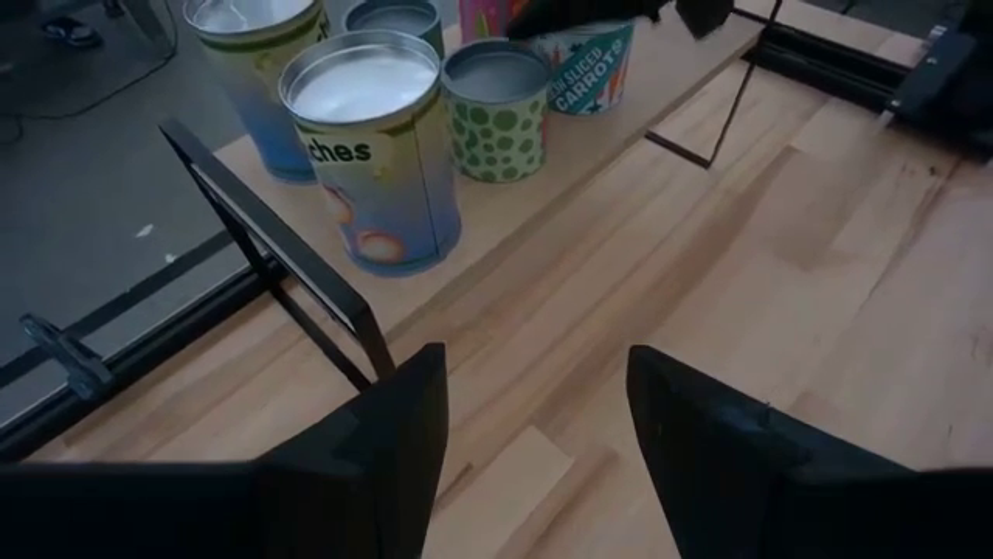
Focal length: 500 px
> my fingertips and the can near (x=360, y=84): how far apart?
15.8 centimeters
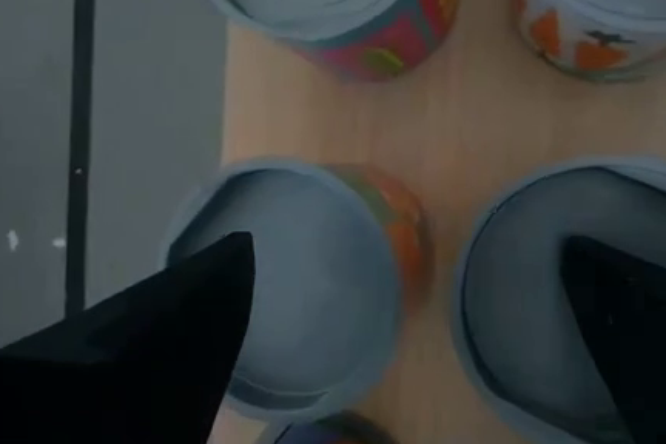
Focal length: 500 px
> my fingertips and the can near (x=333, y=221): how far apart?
2.1 centimeters
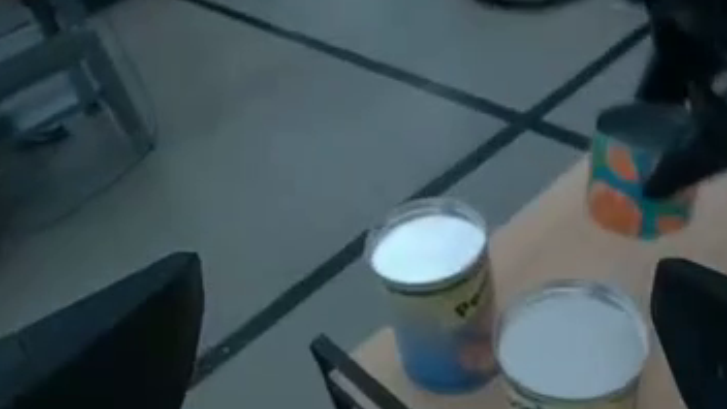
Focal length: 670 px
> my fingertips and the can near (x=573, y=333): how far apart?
21.2 centimeters
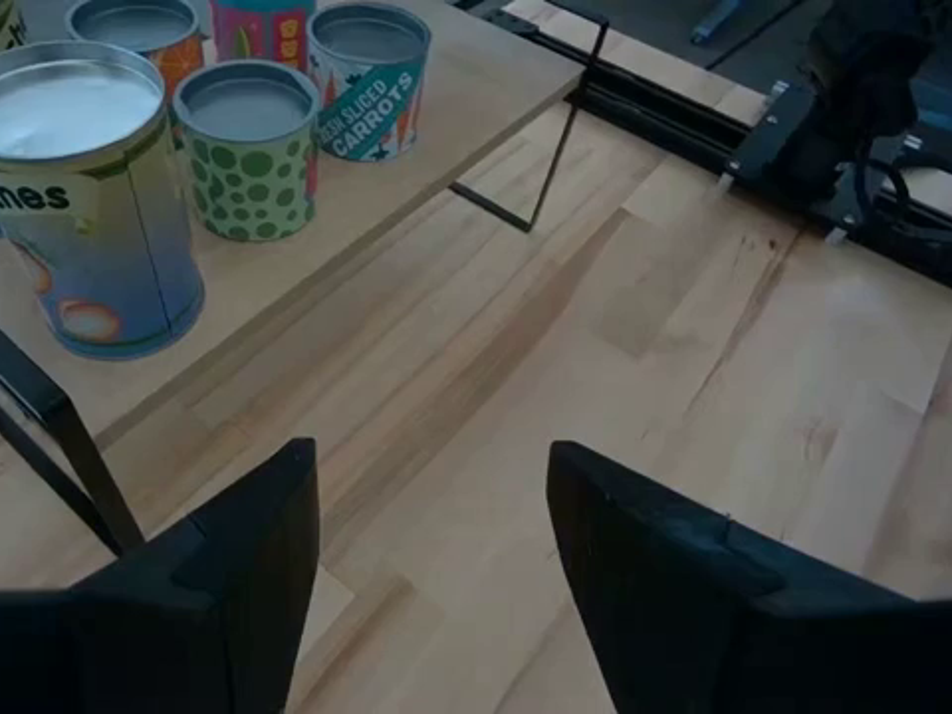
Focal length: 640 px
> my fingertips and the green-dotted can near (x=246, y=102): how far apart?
23.3 centimeters
